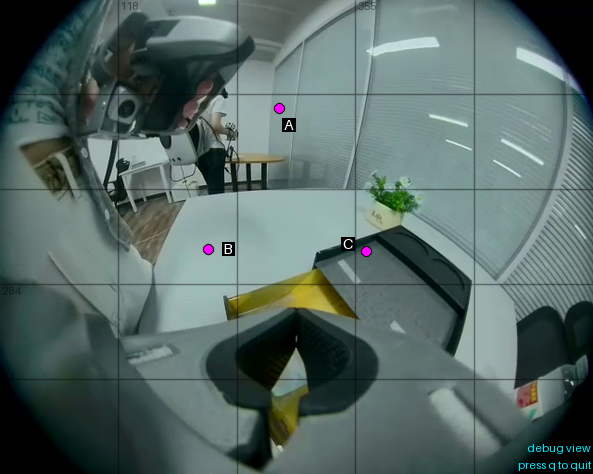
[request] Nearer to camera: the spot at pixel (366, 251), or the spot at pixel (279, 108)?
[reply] The spot at pixel (366, 251)
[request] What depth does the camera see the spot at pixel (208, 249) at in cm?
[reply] 26.9 cm
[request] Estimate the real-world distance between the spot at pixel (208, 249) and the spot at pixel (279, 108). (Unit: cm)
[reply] 254.7 cm
